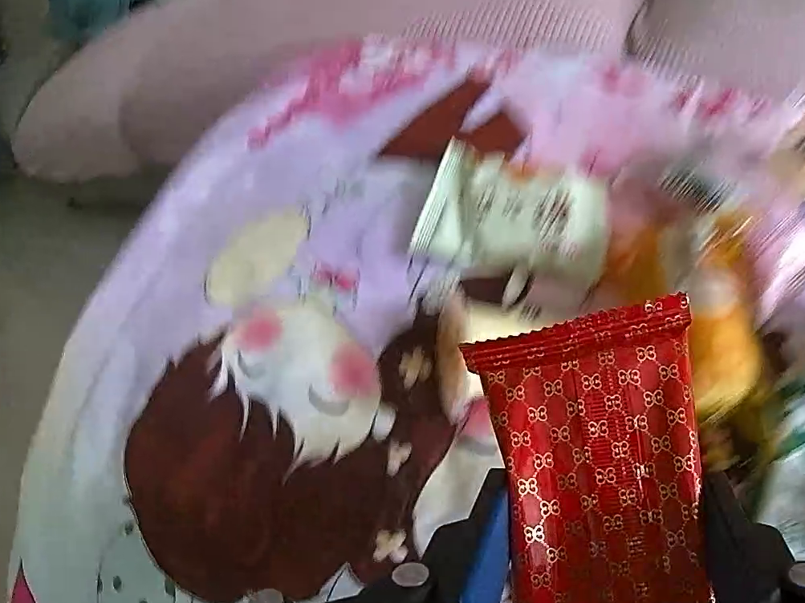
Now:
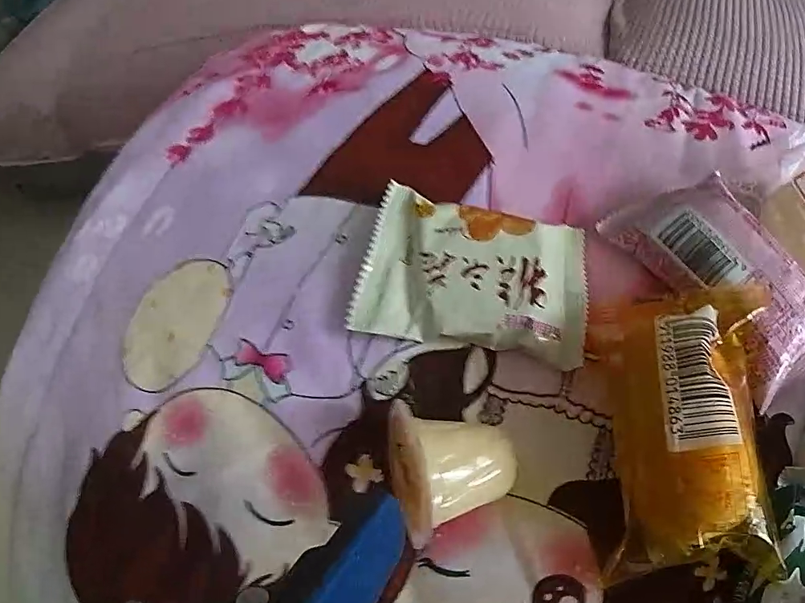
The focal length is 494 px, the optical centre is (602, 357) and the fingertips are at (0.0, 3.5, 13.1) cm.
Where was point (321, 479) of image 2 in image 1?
[377, 371]
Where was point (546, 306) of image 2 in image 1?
[573, 232]
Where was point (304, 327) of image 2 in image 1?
[372, 253]
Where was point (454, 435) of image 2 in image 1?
[495, 323]
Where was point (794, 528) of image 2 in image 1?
[791, 414]
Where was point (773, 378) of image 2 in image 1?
[767, 289]
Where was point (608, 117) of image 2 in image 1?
[628, 103]
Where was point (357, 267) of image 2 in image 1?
[418, 209]
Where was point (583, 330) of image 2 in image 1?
[604, 252]
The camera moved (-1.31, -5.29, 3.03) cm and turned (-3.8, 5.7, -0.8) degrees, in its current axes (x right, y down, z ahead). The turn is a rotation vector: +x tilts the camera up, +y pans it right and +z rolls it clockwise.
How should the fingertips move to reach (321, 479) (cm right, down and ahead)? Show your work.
Same point in image 1: (377, 371)
Lens distortion: too large to triangulate
Estimated depth ~ 15.6 cm
Right of the camera ~ -10.3 cm
Down from the camera ~ 4.5 cm
From the fingertips = (right, down, depth) - fingertips = (-10.3, 4.5, 15.6) - (0.0, 3.5, 13.1) = (-10.3, 1.0, 2.5) cm
Would the fingertips close on that exact spot? no
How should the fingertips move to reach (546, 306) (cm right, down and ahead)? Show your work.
Same point in image 1: (573, 232)
Lens distortion: small
Corrected for the turn = (573, 232) rotated by (3.8, -5.7, 0.8) degrees = (524, 194)
Disparity in y = 194 - 306 = -112 px
Pixels from centre = 194 - 357 = -163 px
Depth = (focal length * move down - pixels from centre * move ahead) / disparity = (494 * (-5.29) - (-163) * 3.03) / (-112) = (-2613.26 - (-493.89)) / (-112) = -2119.37 / (-112) = 18.9 cm
Right of the camera = (x - centre x) * depth / focal length = (546 - 602) * 18.9 / 494 = -2.1 cm
Down from the camera = (y - centre y) * depth / focal length = (306 - 357) * 18.9 / 494 = -2.0 cm
From the fingertips = (right, down, depth) - fingertips = (-2.1, -2.0, 18.9) - (0.0, 3.5, 13.1) = (-2.1, -5.5, 5.8) cm
Would the fingertips close on that exact spot? no
